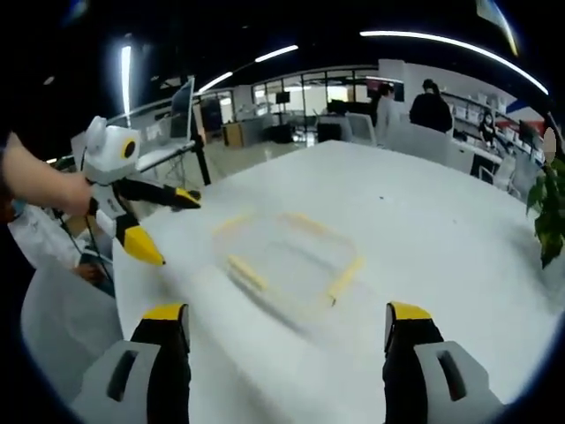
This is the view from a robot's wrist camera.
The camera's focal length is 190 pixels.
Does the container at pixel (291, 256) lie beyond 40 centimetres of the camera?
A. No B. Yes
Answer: A
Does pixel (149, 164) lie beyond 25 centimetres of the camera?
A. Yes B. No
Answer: A
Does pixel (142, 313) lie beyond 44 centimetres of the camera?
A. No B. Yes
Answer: A
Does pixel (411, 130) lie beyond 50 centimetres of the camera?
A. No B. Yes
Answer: B
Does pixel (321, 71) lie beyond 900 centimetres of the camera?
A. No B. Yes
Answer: A
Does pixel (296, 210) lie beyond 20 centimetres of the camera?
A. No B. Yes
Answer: B
